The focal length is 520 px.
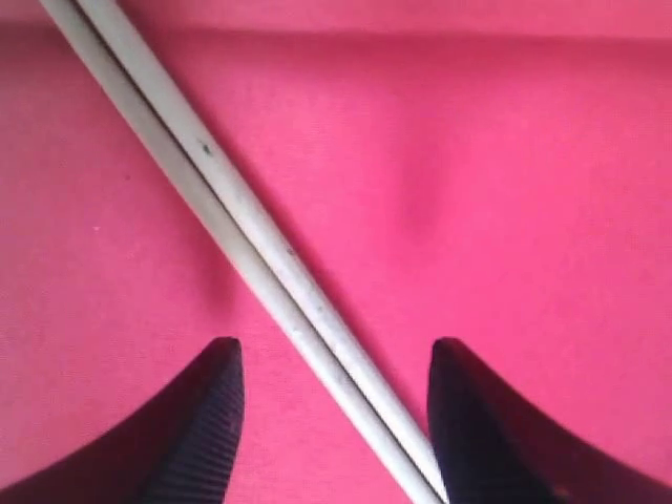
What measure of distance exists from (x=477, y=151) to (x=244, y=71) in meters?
0.058

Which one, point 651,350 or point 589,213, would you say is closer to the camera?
point 589,213

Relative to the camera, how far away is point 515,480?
2.79 inches

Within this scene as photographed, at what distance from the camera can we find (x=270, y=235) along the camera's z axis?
12.2 centimetres

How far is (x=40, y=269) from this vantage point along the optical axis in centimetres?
11.9

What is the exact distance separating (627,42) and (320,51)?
7.2cm

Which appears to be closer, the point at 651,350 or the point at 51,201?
the point at 51,201

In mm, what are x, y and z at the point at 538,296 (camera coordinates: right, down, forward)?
(57, 18, 144)

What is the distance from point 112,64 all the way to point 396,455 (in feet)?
0.422

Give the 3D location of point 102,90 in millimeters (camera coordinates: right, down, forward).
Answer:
(-47, -29, 107)

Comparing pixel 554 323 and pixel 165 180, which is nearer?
pixel 165 180

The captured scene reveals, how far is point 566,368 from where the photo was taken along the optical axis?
15.5 centimetres

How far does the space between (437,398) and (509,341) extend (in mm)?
46

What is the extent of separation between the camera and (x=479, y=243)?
13.5 centimetres

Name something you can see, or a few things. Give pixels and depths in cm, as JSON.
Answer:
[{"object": "red cloth", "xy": [505, 188], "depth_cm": 13.0}]

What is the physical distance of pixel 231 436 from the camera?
0.354ft

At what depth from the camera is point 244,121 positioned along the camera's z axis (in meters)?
0.114

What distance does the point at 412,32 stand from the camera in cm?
11.3
